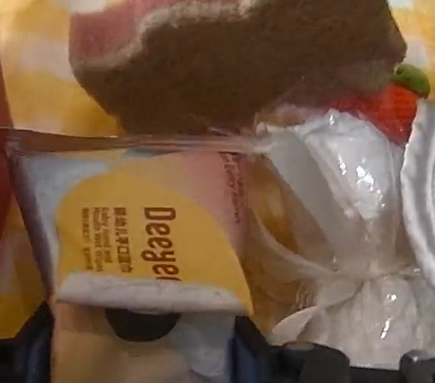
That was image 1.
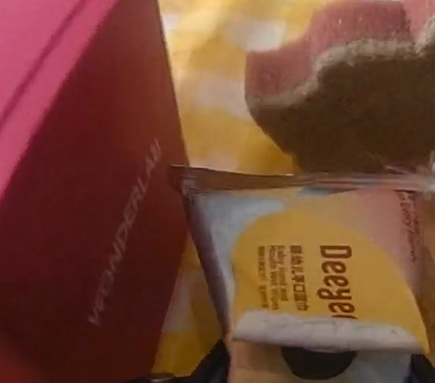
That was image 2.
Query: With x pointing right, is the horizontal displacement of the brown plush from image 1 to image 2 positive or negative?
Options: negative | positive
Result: positive
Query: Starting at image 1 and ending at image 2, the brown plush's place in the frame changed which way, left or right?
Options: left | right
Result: right
